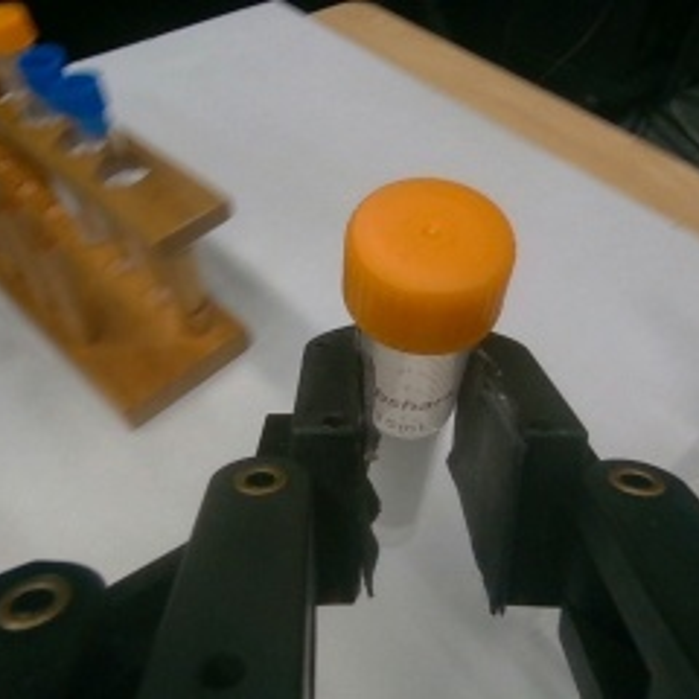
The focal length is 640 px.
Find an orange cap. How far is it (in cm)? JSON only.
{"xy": [429, 234], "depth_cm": 6.5}
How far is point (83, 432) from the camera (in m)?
0.271
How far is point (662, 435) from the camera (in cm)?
27.7
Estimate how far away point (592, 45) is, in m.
1.394
